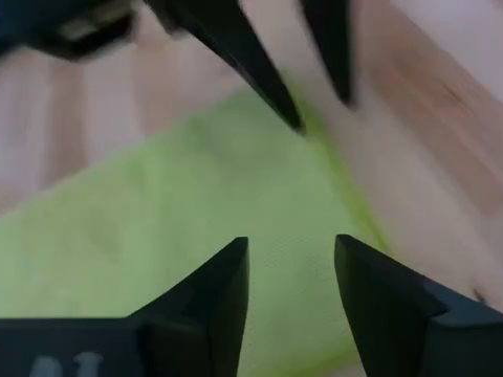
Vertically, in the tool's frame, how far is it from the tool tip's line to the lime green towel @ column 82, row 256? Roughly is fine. Nudge it 5 centimetres down.
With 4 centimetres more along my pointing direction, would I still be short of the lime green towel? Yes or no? yes
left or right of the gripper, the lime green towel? Pretty sure it's left.
